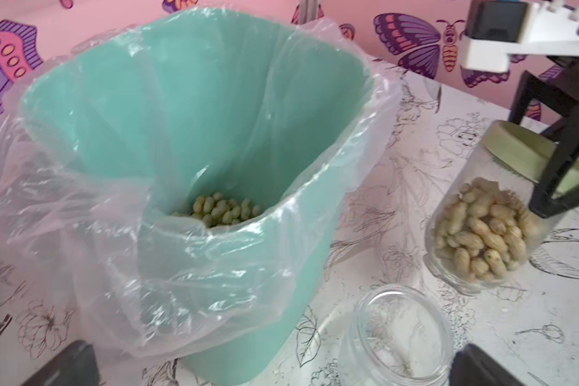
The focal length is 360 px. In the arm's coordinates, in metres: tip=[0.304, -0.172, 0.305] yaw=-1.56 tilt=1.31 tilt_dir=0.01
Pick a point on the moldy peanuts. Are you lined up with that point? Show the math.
Moldy peanuts: pixel (478, 233)
Where the gripper would land if it went straight down: below the image
Offset right in the image ≈ 0.176 m
Offset up in the image ≈ 0.155 m
Image right, in the arm's axes = (cos(yaw), sin(yaw)) = (cos(-1.56), sin(-1.56)) = (0.011, -1.000)
Image up, in the arm's axes = (-sin(yaw), cos(yaw)) = (1.000, 0.011)
Move = offset right × image right + offset up × image up = 0.176 × (0.011, -1.000) + 0.155 × (1.000, 0.011) = (0.157, -0.174) m
Goal = tip + move = (0.304, -0.172) + (0.157, -0.174) = (0.461, -0.346) m
Distance to move = √(0.157² + (-0.174)²) = 0.234 m
Lined up (within 0.02 m)? 0.234 ≥ 0.02, so no
